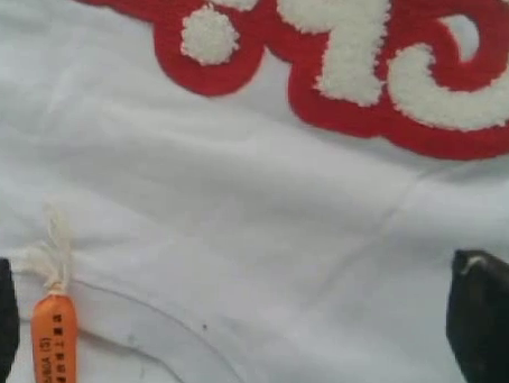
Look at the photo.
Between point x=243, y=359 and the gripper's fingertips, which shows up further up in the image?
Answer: the gripper's fingertips
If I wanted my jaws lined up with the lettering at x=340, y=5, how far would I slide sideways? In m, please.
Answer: right: 0.04 metres
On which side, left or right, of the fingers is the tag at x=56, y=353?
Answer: left
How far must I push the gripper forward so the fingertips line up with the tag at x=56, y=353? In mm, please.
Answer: 47 millimetres
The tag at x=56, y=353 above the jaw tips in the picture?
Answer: no
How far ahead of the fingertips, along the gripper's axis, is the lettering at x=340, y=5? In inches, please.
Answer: 4 inches
